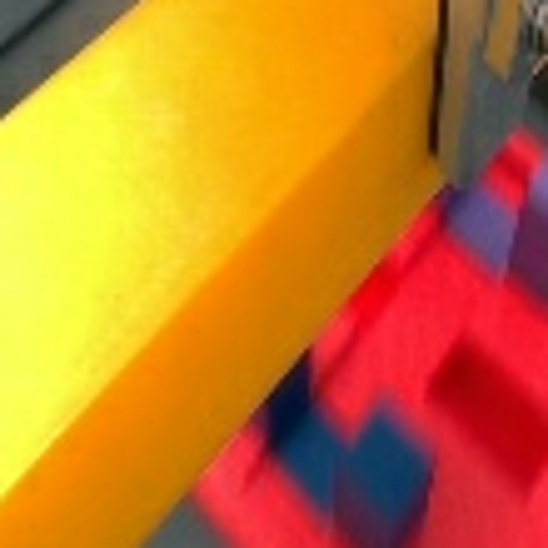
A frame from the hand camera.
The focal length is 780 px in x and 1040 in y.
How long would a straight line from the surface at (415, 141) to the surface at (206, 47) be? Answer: 4.1 centimeters
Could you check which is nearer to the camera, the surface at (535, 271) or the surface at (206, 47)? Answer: the surface at (206, 47)
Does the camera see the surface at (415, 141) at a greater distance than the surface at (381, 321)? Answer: no
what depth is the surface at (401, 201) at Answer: 14.9 centimeters
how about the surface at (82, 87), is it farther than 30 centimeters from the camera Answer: no
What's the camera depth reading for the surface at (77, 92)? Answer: 12.5 centimeters
